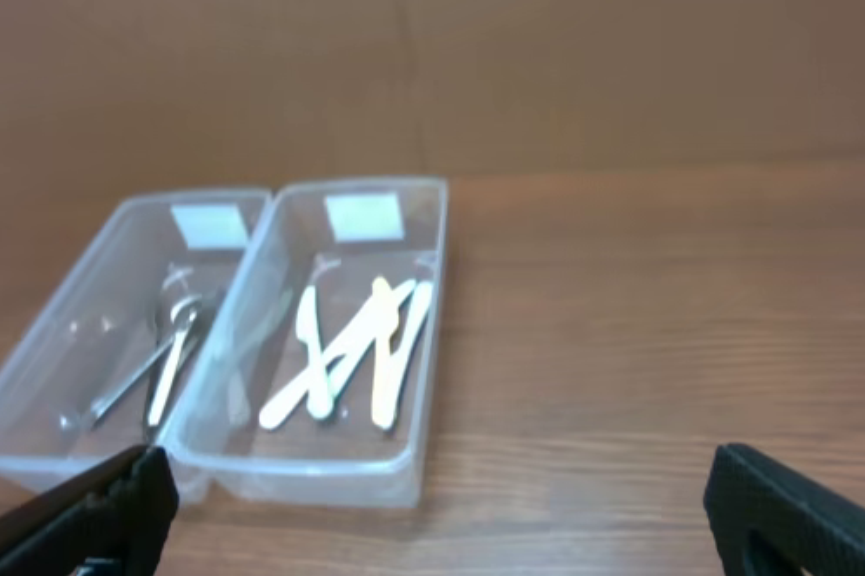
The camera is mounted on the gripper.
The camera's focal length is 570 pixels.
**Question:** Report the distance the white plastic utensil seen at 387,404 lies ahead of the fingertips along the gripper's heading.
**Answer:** 34.1 centimeters or so.

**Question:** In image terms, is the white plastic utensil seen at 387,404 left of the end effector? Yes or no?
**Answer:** Yes.

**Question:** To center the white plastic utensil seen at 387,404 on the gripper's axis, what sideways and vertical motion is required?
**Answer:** Move the gripper 4.4 centimeters to the left and 25.9 centimeters down.

